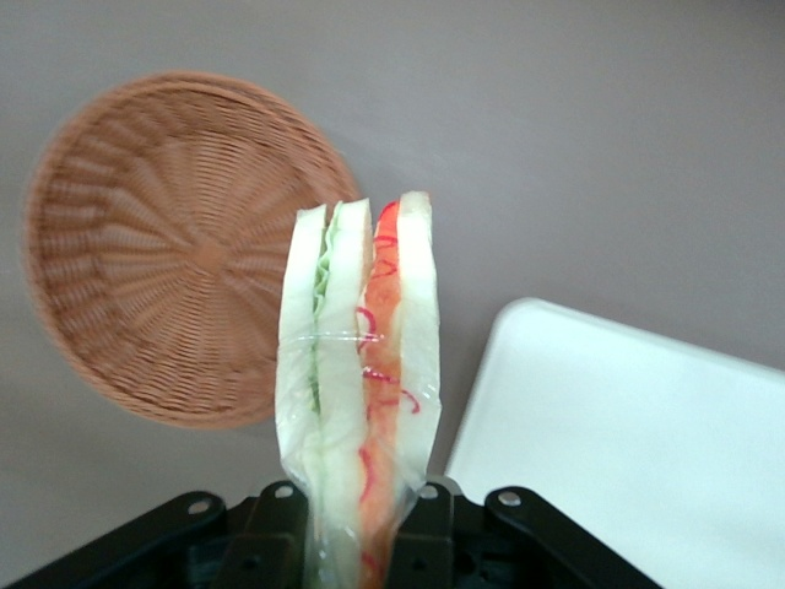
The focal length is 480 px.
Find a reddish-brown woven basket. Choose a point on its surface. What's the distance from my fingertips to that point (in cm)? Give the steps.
Where the fingertips would meet: pixel (360, 453), depth ≈ 16.3 cm
Reddish-brown woven basket: pixel (167, 193), depth ≈ 42.4 cm
Ahead = object depth - fingertip depth = 42.4 - 16.3 = 26.1 cm
Right of the fingertips ≈ -19.2 cm
Down from the fingertips ≈ -14.9 cm
Distance = √(ahead² + right² + down²) = √(26.1² + (-19.2)² + (-14.9)²) = 35.7 cm
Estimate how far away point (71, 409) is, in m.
0.468
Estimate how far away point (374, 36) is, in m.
0.412
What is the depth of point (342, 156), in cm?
42.6
